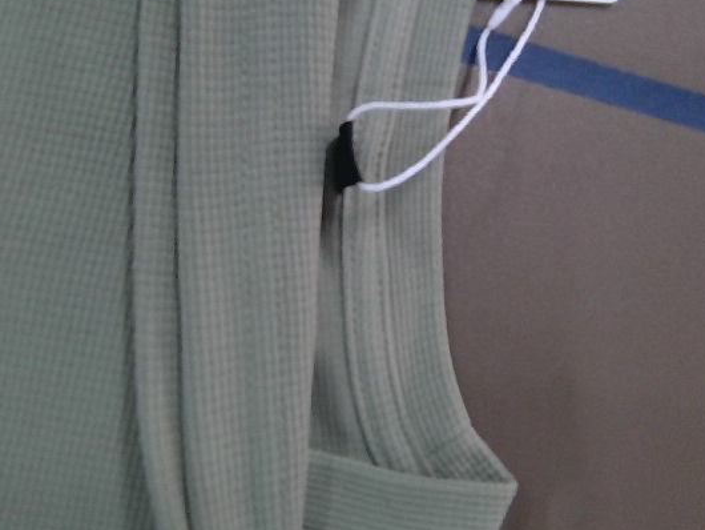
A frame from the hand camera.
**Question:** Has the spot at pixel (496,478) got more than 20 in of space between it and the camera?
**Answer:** No.

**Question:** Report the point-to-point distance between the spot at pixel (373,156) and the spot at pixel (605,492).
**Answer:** roughly 4.5 in

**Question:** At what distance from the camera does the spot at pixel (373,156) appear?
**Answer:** Maybe 6.3 in.

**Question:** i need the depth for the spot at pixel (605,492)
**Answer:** It's about 6.9 in away.

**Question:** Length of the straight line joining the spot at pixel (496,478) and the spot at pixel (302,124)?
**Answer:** It comes to 4.2 in.

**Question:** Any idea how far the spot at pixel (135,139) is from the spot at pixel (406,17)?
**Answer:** It's about 3.1 in.

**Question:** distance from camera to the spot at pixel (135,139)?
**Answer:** Its depth is about 6.0 in.

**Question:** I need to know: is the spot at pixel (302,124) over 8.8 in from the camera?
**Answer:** No.

